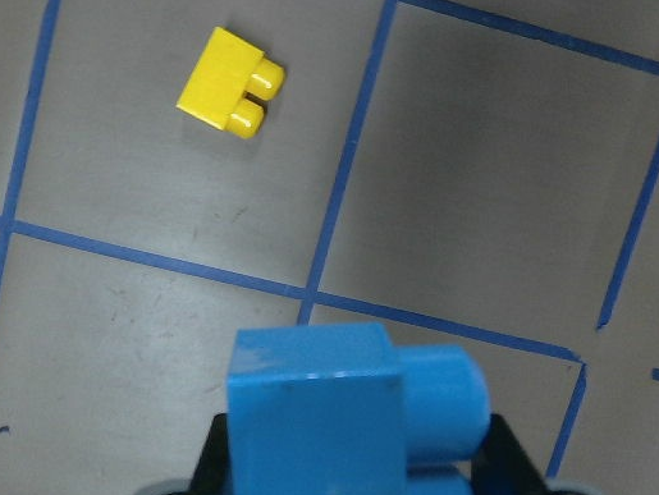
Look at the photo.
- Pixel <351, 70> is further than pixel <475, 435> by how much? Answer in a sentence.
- Pixel <351, 70> is farther from the camera than pixel <475, 435> by 301 millimetres.
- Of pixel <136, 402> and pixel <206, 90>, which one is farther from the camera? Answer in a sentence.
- Seen from the camera, of pixel <206, 90> and pixel <136, 402> the further one is pixel <136, 402>.
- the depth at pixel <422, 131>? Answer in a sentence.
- The range from the camera to pixel <422, 131> is 452 millimetres.
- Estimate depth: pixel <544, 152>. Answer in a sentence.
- Relative to the camera, pixel <544, 152> sits at a depth of 461 millimetres.
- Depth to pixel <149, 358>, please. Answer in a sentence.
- Pixel <149, 358> has a depth from the camera of 473 millimetres.
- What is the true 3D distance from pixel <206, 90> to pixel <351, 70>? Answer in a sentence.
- The segment joining pixel <206, 90> and pixel <351, 70> has a length of 109 millimetres.
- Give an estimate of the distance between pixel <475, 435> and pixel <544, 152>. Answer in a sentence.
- The actual distance between pixel <475, 435> and pixel <544, 152> is close to 367 millimetres.
